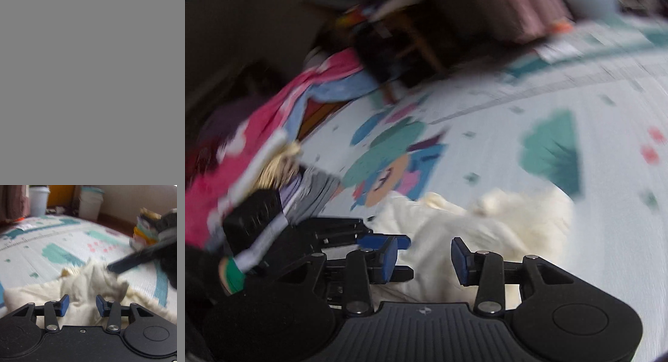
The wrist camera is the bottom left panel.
Ranking pixel (47,323) and the curtain located at (12,200) by depth, the farther comes out as the curtain located at (12,200).
In camera coordinates, the patterned play mat located at (40,242) has a depth of 0.442 m.
As far as I can tell, pixel (66,200) is 1.461 m from the camera.
Along the camera's viewing axis, pixel (142,321) is 0.064 m out.
The distance from the camera to pixel (72,264) exceeds that to pixel (31,271) by 0.053 m.
In camera coordinates, pixel (26,284) has a depth of 0.239 m.
The estimated depth of pixel (97,224) from the camera is 0.923 m.
The patterned play mat located at (40,242) and the curtain located at (12,200) sit about 0.379 m from each other.
